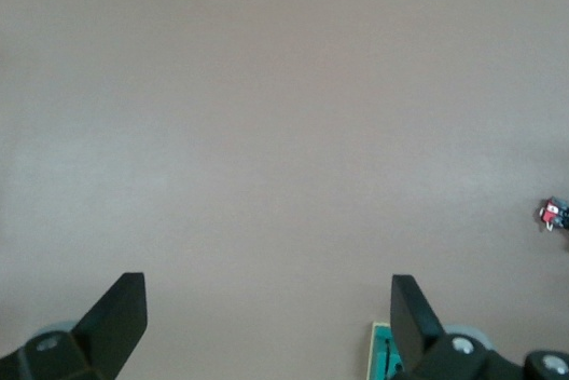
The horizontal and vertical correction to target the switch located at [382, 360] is 9.5 centimeters right and 17.0 centimeters down.
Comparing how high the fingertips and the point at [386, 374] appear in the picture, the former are higher.
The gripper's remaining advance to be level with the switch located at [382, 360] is 22.2 centimeters.
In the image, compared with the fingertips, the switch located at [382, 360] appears lower.
